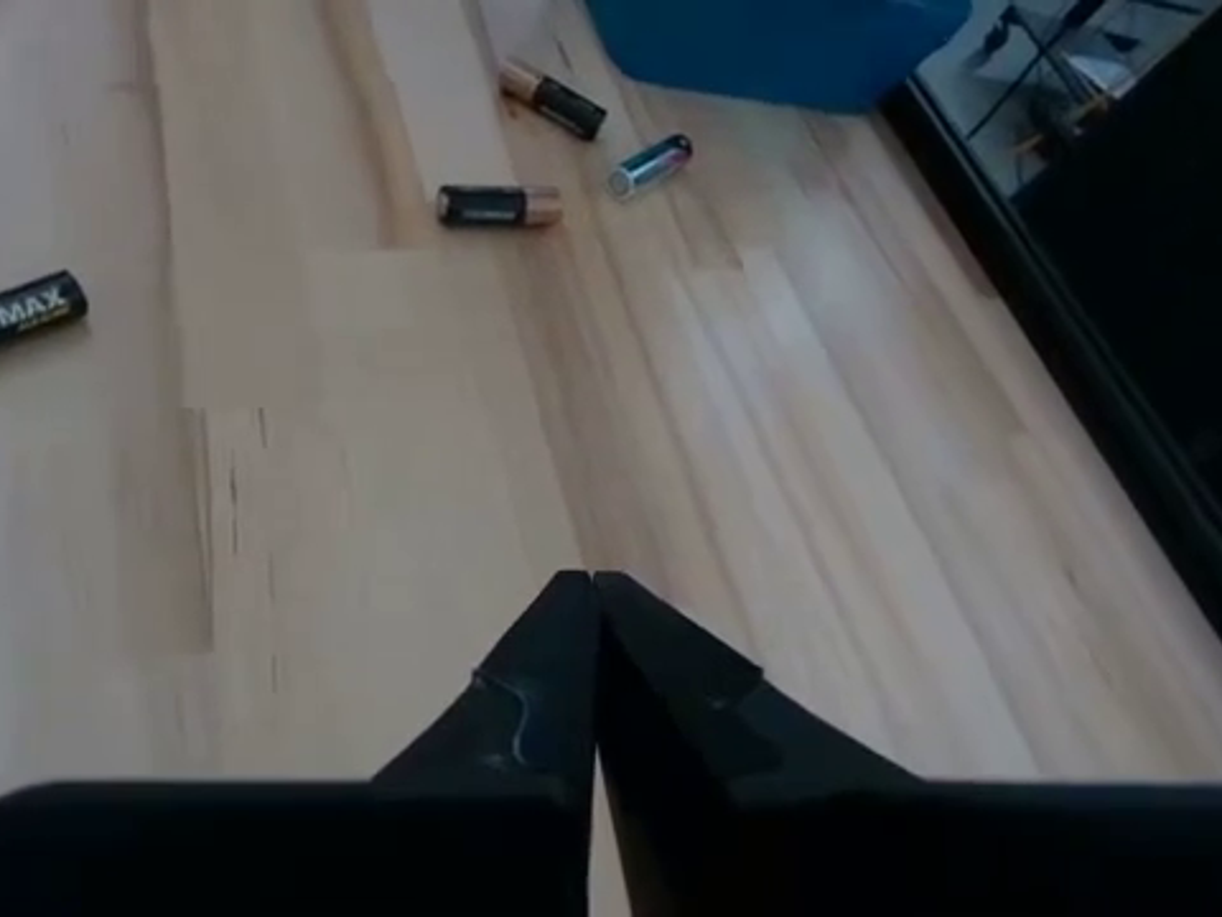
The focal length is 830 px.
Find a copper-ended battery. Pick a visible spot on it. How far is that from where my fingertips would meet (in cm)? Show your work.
Where the fingertips would meet: pixel (586, 605), depth ≈ 10.9 cm
Copper-ended battery: pixel (530, 87), depth ≈ 35.9 cm
Ahead = object depth - fingertip depth = 35.9 - 10.9 = 25.0 cm
Right of the fingertips ≈ 0.0 cm
Down from the fingertips ≈ -18.3 cm
Total distance = √(ahead² + right² + down²) = √(25.0² + 0.0² + (-18.3)²) = 31.0 cm
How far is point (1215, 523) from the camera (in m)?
0.348
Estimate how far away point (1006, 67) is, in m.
2.657
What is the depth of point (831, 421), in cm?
32.7
